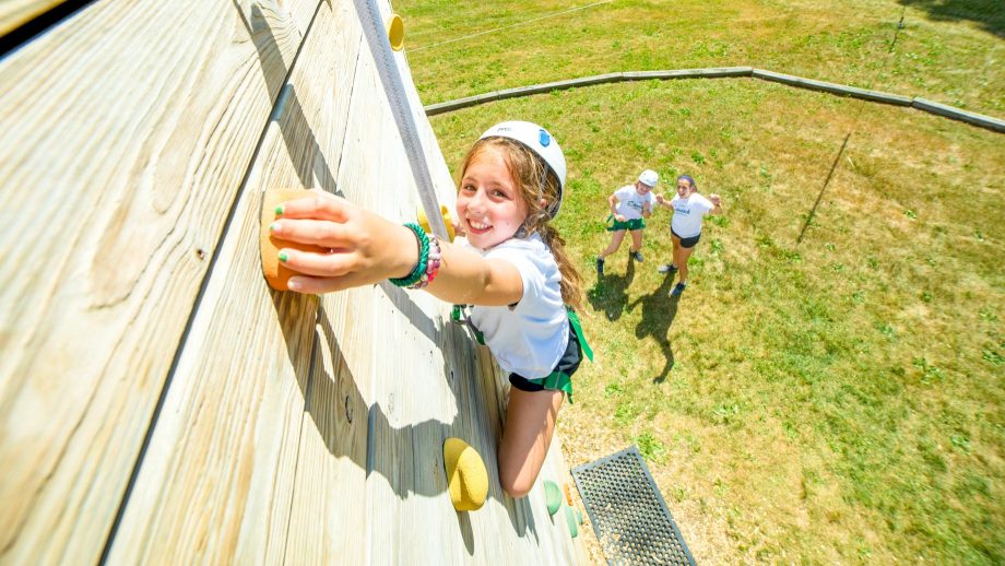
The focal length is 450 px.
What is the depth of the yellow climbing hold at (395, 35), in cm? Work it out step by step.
Endpoints: (396, 14), (396, 51)
True size ≈ 16.6 cm
Size in pixels = 51 - 14 = 37 px
Depth = focal length · true size / size in pixels = 450 · 16.6 / 37 = 201.9 cm
